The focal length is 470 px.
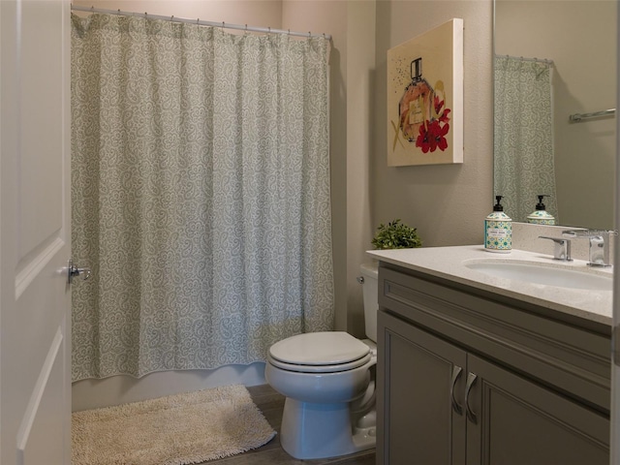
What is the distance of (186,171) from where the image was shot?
7.87 ft

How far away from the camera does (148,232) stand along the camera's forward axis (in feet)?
7.68

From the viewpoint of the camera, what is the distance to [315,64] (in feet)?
8.46

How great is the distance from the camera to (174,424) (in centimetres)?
217

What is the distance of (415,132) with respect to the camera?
2.16 meters

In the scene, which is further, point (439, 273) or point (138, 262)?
point (138, 262)

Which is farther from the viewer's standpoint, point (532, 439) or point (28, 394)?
point (532, 439)

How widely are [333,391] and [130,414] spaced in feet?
3.65

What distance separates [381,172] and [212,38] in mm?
1126

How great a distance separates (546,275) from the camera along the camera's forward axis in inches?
55.5

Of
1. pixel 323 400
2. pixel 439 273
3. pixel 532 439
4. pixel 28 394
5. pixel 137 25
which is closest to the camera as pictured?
pixel 28 394

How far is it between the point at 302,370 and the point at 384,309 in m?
0.44

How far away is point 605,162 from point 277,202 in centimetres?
157

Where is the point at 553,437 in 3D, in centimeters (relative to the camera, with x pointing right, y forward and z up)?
(50, 96, -42)

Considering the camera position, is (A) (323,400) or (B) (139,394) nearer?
(A) (323,400)

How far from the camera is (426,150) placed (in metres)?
2.08

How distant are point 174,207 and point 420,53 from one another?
140cm

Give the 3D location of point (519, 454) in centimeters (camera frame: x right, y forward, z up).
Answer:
(47, 104, -50)

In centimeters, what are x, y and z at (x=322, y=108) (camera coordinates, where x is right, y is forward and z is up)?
(7, 259, 69)

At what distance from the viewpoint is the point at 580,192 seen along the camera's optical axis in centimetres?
148

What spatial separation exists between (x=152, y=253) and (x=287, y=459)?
117cm

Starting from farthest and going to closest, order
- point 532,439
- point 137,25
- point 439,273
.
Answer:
point 137,25 > point 439,273 > point 532,439

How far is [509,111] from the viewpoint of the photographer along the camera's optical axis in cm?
175
